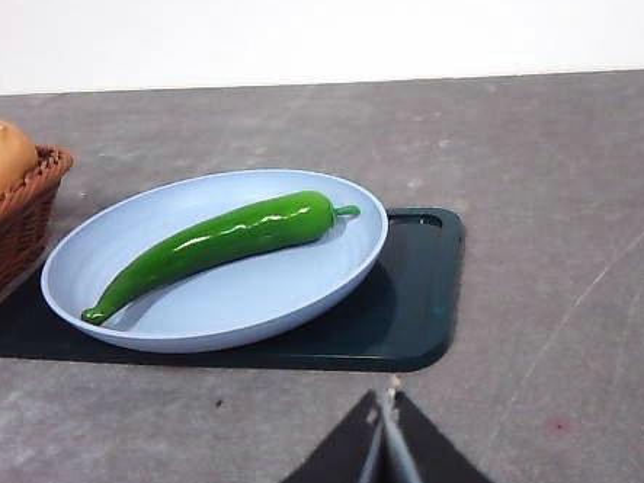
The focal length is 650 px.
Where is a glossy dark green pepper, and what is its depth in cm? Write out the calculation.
Pixel: (221, 240)
Edges: (102, 292), (332, 202)
Size in pixels = √((332 − 102)² + (292 − 202)²) = 247 px
Real size ≈ 14.4 cm
Distance from the camera = focal length × real size / size in pixels = 650 × 14.4 / 247 = 37.9 cm
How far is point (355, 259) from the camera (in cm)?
39.2
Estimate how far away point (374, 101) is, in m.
0.68
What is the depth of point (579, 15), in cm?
66.5
